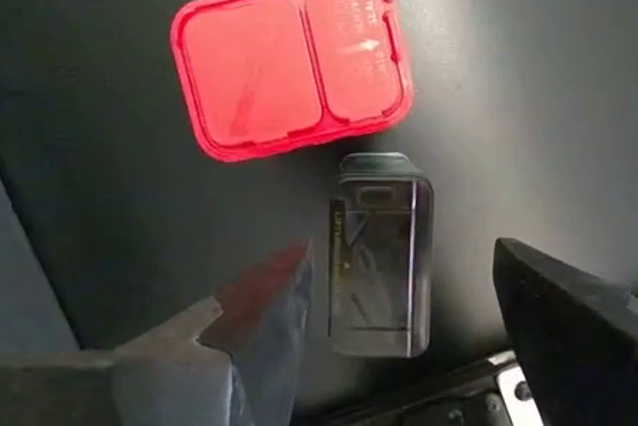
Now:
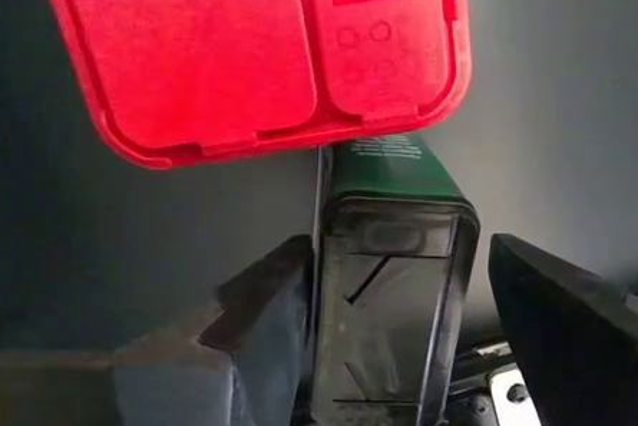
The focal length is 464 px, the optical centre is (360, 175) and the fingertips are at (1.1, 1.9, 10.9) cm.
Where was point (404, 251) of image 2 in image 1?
[384, 207]
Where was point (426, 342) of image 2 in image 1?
[407, 276]
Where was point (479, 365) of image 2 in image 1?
[489, 369]
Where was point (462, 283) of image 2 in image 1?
[428, 236]
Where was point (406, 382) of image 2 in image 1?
[397, 312]
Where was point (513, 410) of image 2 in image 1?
[521, 407]
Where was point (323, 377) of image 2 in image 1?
[337, 308]
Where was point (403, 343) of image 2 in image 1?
[390, 274]
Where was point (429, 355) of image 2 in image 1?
[410, 287]
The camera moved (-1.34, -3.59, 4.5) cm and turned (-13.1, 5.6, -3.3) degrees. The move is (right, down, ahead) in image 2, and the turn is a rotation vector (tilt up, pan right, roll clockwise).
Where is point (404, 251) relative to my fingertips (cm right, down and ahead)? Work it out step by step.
Same point in image 1: (384, 207)
Lens distortion: small
With the camera's turn undone = (384, 207) rotated by (13.1, -5.6, 3.3) degrees = (340, 100)
Disparity in y = 100 − 251 = -151 px
Pixels from centre = 100 − 175 = -75 px
Depth = (focal length × move down − pixels from centre × move ahead) ÷ disparity = (464 × (-3.59) − (-75) × 4.5) ÷ (-151) = (-1665.76 − (-337.5)) ÷ (-151) = -1328.26 ÷ (-151) = 8.8 cm
Right of the camera = (x − centre x) × depth ÷ focal length = (404 − 360) × 8.8 ÷ 464 = 0.8 cm
Down from the camera = (y − centre y) × depth ÷ focal length = (251 − 175) × 8.8 ÷ 464 = 1.4 cm
Offset = (right, down, depth) − fingertips = (0.8, 1.4, 8.8) − (1.1, 1.9, 10.9) = (-0.3, -0.5, -2.1) cm
Would the fingertips close on that exact spot? maybe
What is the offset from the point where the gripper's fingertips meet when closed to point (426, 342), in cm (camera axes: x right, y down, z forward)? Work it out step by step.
Same point in image 1: (407, 276)
Lens distortion: small
With the camera's turn undone = (407, 276) rotated by (13.1, -5.6, 3.3) degrees = (358, 169)
Disparity in y = 169 − 342 = -173 px
Pixels from centre = 169 − 175 = -6 px
Depth = (focal length × move down − pixels from centre × move ahead) ÷ disparity = (464 × (-3.59) − (-6) × 4.5) ÷ (-173) = (-1665.76 − (-27)) ÷ (-173) = -1638.76 ÷ (-173) = 9.5 cm
Right of the camera = (x − centre x) × depth ÷ focal length = (426 − 360) × 9.5 ÷ 464 = 1.4 cm
Down from the camera = (y − centre y) × depth ÷ focal length = (342 − 175) × 9.5 ÷ 464 = 3.4 cm
Offset = (right, down, depth) − fingertips = (1.4, 3.4, 9.5) − (1.1, 1.9, 10.9) = (0.3, 1.5, -1.4) cm
Would the fingertips close on that exact spot? yes
